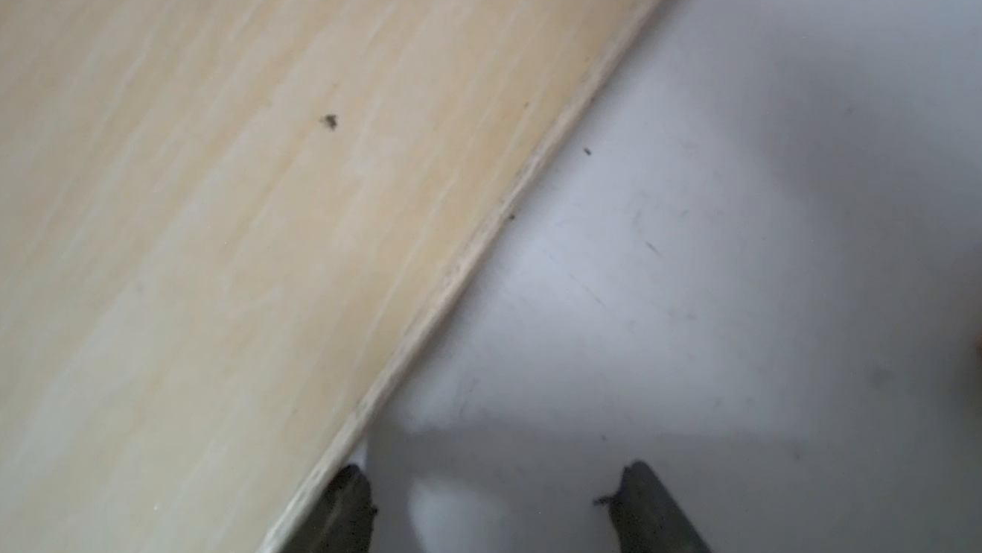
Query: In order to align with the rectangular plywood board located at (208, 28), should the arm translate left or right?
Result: left
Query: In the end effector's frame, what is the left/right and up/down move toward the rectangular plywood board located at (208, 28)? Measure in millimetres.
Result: left: 57 / up: 73
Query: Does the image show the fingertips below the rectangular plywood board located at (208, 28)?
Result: yes
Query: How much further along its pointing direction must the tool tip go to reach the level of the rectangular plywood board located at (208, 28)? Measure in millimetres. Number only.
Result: 39
